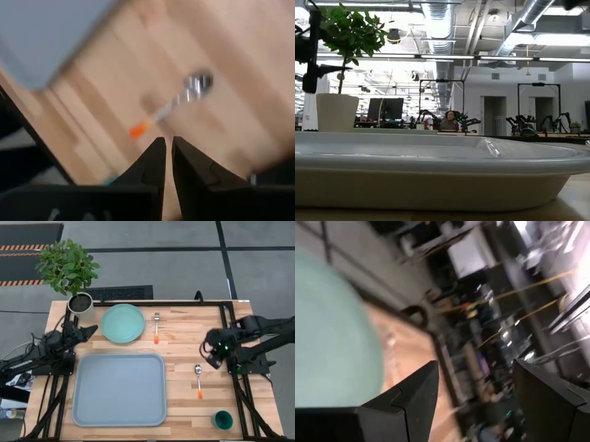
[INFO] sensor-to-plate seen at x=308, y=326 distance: 0.29 m
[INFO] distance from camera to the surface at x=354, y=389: 0.32 m
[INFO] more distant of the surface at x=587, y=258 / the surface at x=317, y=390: The surface at x=587, y=258
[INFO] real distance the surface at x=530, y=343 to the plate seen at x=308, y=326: 4.62 m
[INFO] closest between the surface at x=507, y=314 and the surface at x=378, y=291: The surface at x=378, y=291
